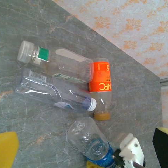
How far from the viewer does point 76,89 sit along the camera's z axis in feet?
0.984

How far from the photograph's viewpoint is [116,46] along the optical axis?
513 millimetres

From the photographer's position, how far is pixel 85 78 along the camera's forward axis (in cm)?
31.8

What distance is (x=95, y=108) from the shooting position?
13.04 inches

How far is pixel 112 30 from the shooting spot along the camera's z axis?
1.468 ft

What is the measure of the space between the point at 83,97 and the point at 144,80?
396 mm

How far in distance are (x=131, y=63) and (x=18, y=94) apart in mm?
439

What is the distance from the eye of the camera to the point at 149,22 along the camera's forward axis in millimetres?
401

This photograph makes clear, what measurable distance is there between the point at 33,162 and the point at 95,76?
22.8 centimetres

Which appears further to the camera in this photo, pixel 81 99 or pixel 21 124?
pixel 81 99

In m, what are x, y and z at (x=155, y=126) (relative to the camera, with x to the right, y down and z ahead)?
(0.301, 0.180, 0.574)

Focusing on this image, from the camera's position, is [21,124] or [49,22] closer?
[21,124]

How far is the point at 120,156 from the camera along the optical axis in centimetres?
23.5

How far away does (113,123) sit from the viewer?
41.8 cm

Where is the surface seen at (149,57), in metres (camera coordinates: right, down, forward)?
(0.262, -0.108, 0.554)

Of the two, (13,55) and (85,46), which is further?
(85,46)

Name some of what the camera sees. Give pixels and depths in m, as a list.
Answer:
- orange-label bottle [100, 81]: 0.340 m

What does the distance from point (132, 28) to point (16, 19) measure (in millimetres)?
328
